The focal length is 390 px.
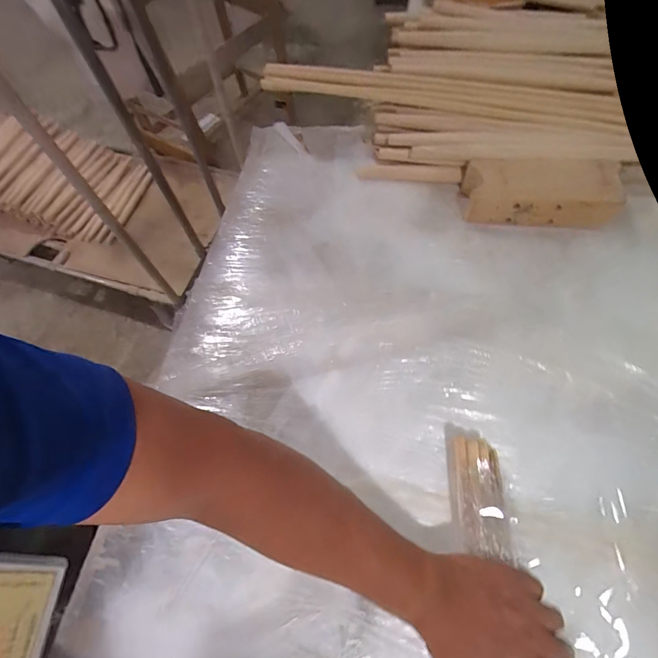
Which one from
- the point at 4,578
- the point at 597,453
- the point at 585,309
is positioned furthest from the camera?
the point at 585,309

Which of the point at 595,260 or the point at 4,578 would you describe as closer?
the point at 4,578

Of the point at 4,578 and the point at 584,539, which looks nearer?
the point at 4,578

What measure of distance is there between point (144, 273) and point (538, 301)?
4.371ft

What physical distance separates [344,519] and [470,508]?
0.519 feet

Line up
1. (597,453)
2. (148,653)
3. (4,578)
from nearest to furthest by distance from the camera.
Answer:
(4,578) < (148,653) < (597,453)

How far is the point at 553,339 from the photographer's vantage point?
19.88 inches

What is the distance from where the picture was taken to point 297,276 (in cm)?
56.3

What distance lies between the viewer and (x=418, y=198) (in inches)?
24.70

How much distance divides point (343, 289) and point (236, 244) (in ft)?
0.64

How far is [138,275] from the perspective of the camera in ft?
4.71

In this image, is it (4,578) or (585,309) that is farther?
(585,309)

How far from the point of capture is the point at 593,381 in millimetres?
483

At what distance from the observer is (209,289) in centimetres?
57.5

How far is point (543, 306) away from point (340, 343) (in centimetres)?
28.2

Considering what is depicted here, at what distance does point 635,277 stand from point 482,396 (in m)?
0.29

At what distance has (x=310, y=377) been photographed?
1.640ft

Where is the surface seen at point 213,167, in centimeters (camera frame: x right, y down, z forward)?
(-44.5, -62.2, 148.8)

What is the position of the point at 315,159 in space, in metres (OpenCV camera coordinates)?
(-0.023, -0.286, 0.651)

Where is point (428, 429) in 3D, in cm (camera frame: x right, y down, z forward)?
(12.2, 12.3, 47.0)

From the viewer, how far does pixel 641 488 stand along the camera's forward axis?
0.42 m

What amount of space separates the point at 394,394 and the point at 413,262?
8.04 inches

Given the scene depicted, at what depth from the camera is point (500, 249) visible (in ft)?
1.86
